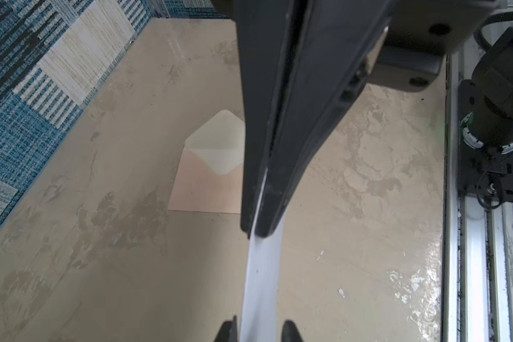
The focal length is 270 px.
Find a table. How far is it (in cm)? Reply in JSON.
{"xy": [96, 282], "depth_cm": 41.0}
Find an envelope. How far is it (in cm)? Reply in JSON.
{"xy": [205, 186], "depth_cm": 45.2}
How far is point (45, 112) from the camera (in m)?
0.569
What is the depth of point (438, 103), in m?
0.441
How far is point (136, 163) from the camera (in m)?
0.506
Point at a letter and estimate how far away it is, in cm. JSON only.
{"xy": [259, 273], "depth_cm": 10.0}
